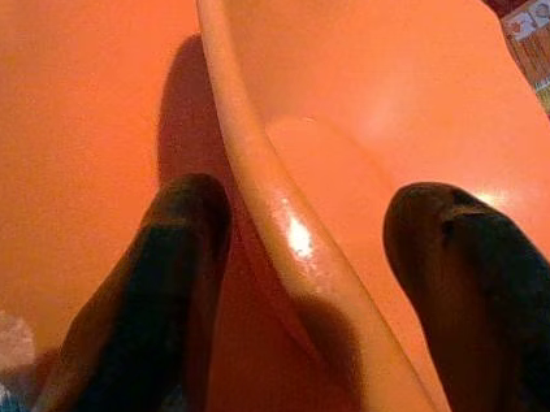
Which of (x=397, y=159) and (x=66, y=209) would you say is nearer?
(x=66, y=209)

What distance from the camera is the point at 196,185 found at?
9.7 centimetres

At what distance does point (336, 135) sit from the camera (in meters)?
0.21

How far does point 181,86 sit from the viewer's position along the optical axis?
0.15 m

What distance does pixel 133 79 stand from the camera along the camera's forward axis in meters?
0.14

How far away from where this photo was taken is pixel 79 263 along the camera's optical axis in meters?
0.10

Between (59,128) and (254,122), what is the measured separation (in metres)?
0.06

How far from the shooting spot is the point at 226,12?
0.09 metres

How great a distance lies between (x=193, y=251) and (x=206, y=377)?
18mm

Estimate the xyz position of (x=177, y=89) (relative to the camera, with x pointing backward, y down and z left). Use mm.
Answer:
(-148, -34, 28)

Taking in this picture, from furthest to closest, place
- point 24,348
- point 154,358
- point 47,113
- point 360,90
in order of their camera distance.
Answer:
point 360,90 > point 47,113 > point 24,348 > point 154,358

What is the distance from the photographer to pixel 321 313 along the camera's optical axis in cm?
7.1

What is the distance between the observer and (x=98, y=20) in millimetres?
134

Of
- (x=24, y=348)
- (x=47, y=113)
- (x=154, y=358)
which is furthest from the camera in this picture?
(x=47, y=113)

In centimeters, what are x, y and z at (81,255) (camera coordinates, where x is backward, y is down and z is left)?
(-10.6, 1.0, 3.9)

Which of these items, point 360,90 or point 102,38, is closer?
point 102,38

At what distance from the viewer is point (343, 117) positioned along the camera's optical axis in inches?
8.48

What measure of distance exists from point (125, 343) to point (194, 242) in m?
0.02

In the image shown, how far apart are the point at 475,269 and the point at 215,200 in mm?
44

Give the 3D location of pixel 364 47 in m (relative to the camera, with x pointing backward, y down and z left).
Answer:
(-0.214, -0.066, -0.037)

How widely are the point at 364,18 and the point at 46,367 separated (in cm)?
17.7

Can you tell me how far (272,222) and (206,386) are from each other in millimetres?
25

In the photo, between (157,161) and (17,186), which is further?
(157,161)
